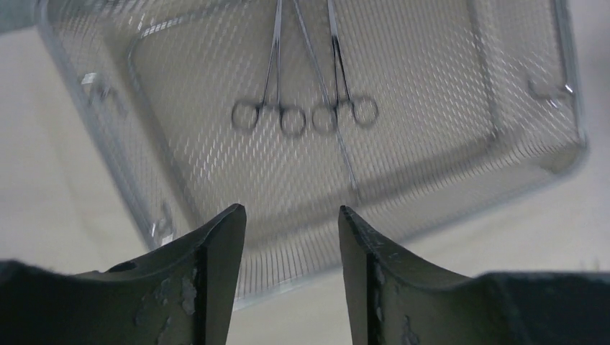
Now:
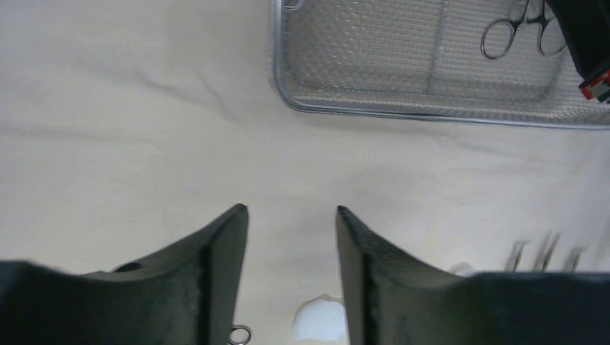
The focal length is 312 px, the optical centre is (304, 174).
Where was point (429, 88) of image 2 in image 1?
[356, 198]
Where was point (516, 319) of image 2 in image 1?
on the gripper
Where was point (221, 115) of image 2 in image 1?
hidden
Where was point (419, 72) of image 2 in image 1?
[338, 191]
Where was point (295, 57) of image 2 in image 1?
hidden
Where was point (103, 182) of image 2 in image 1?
out of view
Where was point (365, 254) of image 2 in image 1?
on the gripper
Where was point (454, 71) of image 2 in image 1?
[375, 172]
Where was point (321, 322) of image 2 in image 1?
out of view
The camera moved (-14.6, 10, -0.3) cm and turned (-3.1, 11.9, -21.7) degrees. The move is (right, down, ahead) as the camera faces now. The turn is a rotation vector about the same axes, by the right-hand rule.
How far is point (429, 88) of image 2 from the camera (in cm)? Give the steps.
Same point in image 1: (356, 198)
Lens distortion: small
Without the rotation = (356, 198) rotated by (3.1, -11.9, 21.7) degrees = (283, 186)
Parallax in x = 283 − 429 = -146 px
Pixels from centre = 283 − 304 = -21 px
Depth = (focal length × move right − pixels from centre × move ahead) / parallax = (312 × (-14.6) − (-21) × (-0.3)) / (-146) = (-4555.2 − 6.3) / (-146) = -4561.5 / (-146) = 31.2 cm
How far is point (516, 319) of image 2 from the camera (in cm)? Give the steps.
Same point in image 1: it moves with the camera, so can't triangulate
Depth ≈ 3.1 cm
